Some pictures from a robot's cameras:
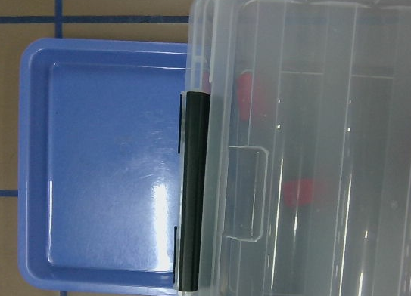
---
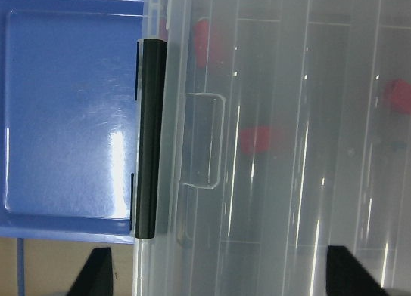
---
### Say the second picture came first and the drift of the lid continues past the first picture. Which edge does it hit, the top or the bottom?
The bottom.

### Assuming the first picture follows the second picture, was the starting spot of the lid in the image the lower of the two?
No.

